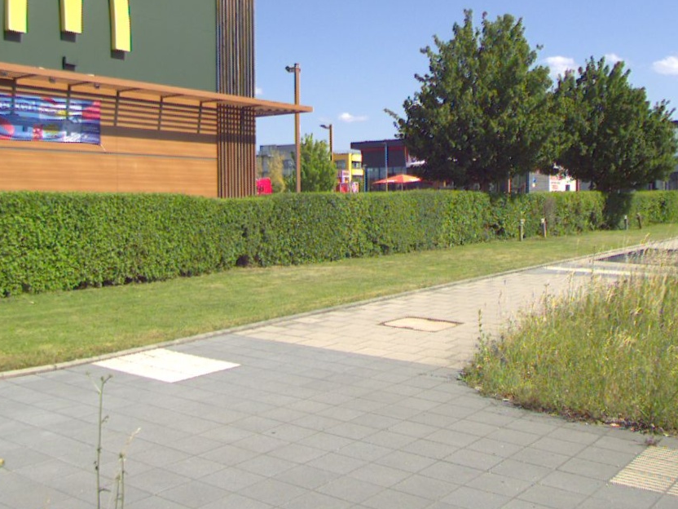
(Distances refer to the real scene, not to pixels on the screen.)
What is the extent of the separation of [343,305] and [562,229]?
18626 mm

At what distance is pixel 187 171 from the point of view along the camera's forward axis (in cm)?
2180

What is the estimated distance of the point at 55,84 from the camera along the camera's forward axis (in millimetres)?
18264

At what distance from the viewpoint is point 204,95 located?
69.2ft

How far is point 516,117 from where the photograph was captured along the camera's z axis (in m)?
22.4

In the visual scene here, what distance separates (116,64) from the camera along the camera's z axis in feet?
64.6

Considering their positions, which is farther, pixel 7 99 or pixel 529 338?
pixel 7 99

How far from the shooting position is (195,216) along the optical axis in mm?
13777

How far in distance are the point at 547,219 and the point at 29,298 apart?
19.2m

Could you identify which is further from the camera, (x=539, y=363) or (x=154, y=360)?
(x=154, y=360)

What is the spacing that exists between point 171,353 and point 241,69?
659 inches

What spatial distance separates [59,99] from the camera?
18416 millimetres

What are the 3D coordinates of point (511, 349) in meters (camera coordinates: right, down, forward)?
(1.57, 0.84, 7.57)

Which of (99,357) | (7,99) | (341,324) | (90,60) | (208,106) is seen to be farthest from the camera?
(208,106)

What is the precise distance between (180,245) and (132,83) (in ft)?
22.6

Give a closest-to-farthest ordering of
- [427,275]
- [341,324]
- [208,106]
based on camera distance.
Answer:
[341,324]
[427,275]
[208,106]

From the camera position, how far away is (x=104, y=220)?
12.2m

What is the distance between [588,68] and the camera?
32321 mm

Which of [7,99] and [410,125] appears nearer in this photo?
[7,99]

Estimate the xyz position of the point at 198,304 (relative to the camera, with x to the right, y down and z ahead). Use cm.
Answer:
(-188, 64, 1068)

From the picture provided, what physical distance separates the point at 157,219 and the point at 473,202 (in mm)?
11373

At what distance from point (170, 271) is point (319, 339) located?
554 centimetres

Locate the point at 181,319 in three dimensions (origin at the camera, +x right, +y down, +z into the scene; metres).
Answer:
(-1.88, 0.74, 9.49)
